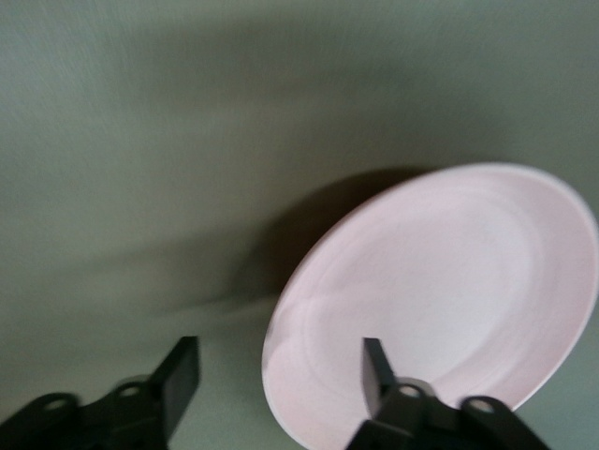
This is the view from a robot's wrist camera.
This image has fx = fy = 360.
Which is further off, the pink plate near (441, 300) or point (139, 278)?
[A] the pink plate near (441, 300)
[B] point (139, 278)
[A]

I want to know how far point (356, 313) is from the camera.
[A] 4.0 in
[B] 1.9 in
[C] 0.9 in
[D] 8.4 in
[D]

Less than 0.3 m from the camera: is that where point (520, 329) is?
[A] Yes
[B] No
[A]

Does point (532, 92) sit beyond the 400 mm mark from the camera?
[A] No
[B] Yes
[A]

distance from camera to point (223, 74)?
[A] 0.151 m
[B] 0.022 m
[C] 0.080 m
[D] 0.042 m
[A]

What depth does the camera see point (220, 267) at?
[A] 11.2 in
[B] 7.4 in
[B]

